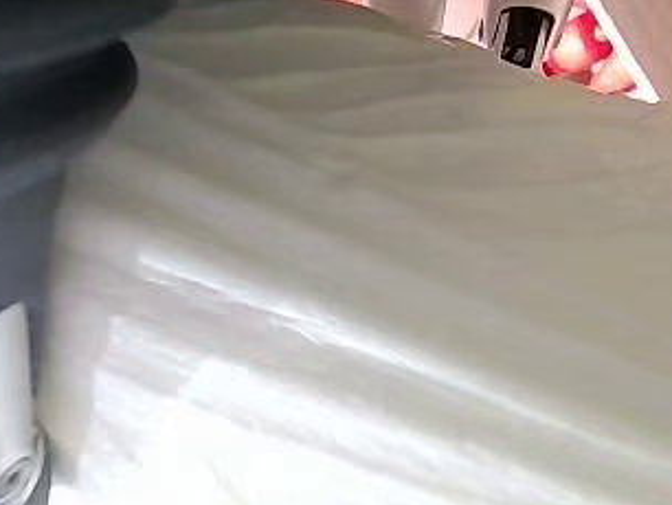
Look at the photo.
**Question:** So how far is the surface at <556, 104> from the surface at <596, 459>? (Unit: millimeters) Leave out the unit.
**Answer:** 47

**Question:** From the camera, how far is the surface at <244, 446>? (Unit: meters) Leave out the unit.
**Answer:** 0.088

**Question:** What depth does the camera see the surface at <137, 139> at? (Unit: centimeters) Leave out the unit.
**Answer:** 8.2

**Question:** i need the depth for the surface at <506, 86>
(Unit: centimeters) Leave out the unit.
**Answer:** 9.4

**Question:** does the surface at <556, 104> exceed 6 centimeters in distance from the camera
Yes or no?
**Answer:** yes

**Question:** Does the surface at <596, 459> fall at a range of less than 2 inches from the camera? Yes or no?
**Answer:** no

